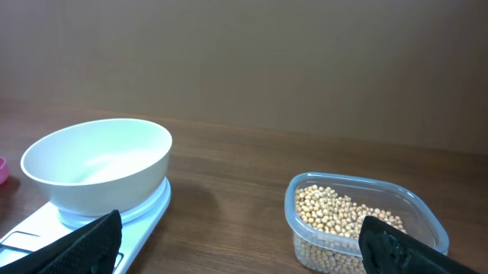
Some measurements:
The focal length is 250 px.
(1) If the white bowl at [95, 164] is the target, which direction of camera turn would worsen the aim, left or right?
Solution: right
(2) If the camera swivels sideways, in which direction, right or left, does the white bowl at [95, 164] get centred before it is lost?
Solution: left
